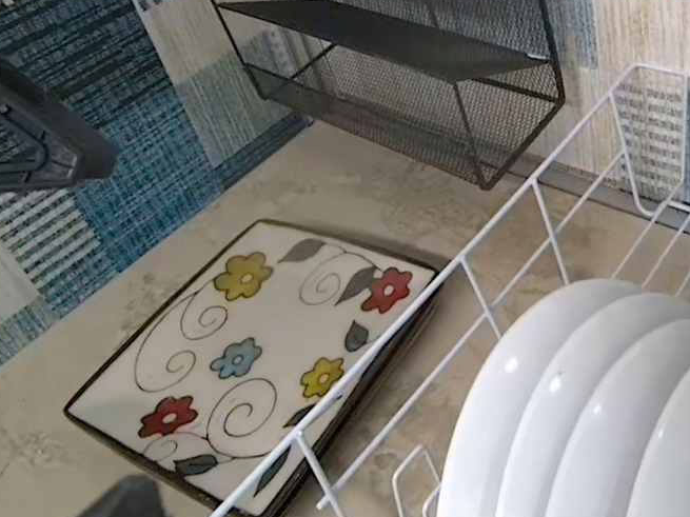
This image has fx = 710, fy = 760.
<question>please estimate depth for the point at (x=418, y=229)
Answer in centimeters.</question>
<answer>69.0</answer>
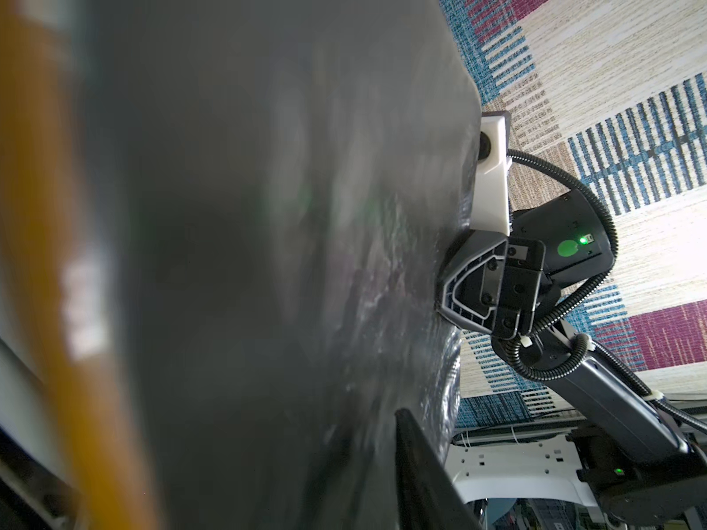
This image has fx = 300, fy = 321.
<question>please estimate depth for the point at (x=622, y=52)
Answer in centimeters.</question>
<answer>45.5</answer>
